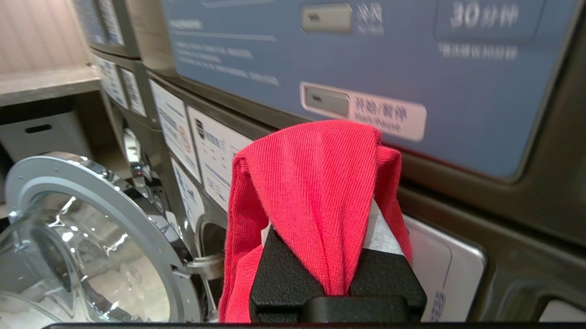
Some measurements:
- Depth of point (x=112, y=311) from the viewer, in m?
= 0.513
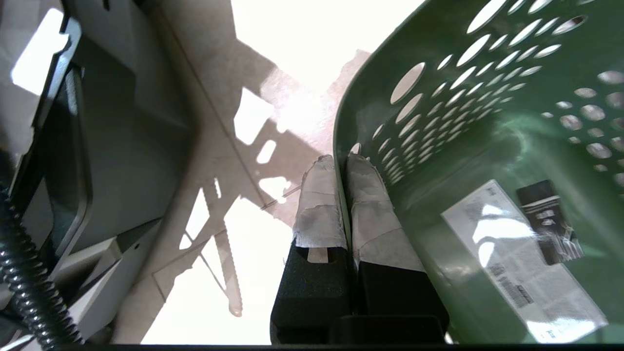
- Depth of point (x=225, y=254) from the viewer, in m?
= 0.463
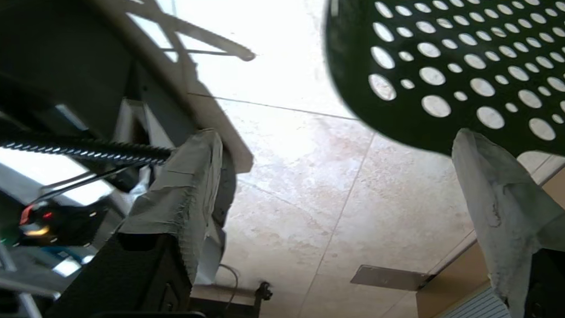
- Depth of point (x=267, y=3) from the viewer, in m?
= 0.506
